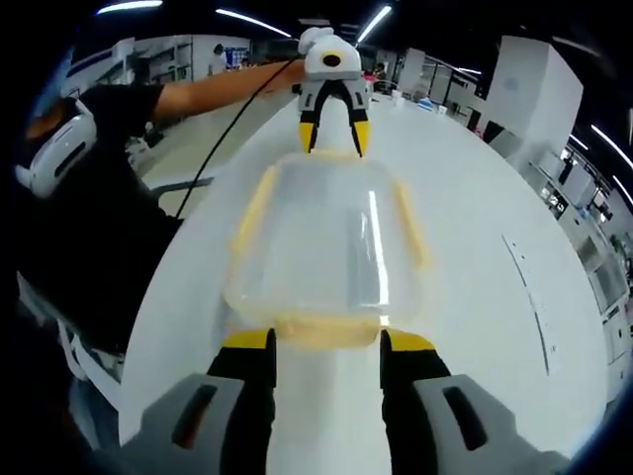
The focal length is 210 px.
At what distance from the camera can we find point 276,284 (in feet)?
0.691

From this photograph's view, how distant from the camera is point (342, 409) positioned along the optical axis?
136 millimetres

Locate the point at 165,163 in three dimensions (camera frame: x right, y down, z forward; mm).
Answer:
(-1894, -914, 1773)

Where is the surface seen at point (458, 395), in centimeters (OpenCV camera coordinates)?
(4.6, 5.4, 4.8)

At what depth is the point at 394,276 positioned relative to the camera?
0.757 ft

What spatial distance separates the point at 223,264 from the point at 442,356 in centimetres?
26.4

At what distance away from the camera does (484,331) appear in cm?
19.1

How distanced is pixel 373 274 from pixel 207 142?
2808 mm

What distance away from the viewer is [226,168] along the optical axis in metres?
0.358

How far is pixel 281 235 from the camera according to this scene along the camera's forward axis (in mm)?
252

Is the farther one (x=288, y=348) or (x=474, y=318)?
(x=474, y=318)

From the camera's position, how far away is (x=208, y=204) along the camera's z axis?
285 mm

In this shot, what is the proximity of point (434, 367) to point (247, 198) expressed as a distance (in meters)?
0.313

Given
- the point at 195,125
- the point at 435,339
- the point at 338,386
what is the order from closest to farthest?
the point at 338,386, the point at 435,339, the point at 195,125

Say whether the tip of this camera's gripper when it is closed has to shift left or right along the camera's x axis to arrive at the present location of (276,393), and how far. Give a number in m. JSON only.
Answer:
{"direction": "left", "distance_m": 0.055}

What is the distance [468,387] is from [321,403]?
0.136m

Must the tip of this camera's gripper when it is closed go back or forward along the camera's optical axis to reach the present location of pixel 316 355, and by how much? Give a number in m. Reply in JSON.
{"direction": "forward", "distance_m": 0.041}

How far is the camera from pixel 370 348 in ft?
0.581

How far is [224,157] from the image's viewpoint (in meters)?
1.871

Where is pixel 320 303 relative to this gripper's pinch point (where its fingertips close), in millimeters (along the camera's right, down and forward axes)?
(-18, 6, 76)

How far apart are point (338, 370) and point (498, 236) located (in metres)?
0.401

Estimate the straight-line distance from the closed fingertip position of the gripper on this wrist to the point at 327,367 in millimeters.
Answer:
67

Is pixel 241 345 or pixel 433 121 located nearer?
pixel 241 345

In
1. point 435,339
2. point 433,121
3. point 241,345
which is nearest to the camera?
point 241,345

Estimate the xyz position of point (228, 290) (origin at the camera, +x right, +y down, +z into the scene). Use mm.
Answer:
(-103, 51, 197)

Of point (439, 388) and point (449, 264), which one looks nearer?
point (439, 388)

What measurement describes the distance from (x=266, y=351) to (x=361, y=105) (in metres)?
0.319
